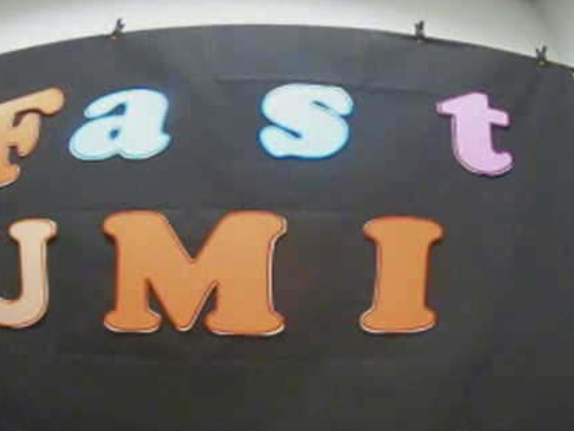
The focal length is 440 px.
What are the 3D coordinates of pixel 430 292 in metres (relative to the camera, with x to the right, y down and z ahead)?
(0.305, 0.183, 0.893)

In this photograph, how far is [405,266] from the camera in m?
0.899

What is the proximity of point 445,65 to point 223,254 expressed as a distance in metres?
0.742

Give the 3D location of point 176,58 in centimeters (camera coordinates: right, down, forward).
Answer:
(-26.6, -43.6, 97.1)

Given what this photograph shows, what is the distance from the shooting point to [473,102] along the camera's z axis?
99.6 cm

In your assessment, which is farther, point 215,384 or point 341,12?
point 341,12

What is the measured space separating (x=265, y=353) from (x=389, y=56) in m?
0.834

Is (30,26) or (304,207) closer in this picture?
(304,207)

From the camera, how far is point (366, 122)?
95.6 cm

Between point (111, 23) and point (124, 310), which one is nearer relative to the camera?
point (124, 310)

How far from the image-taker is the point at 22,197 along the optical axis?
90.1 centimetres

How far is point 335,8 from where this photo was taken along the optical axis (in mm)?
1564

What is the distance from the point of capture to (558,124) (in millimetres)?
1002

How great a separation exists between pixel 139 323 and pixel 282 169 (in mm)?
473

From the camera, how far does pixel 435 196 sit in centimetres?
93.4

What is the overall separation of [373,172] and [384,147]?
0.233ft

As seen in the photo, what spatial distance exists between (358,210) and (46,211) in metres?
0.691

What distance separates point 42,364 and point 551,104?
57.82 inches

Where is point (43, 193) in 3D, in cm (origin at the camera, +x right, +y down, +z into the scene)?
(-55.4, -8.2, 90.4)

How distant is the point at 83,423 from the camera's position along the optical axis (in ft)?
2.673

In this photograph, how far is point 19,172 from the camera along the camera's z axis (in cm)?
91.2
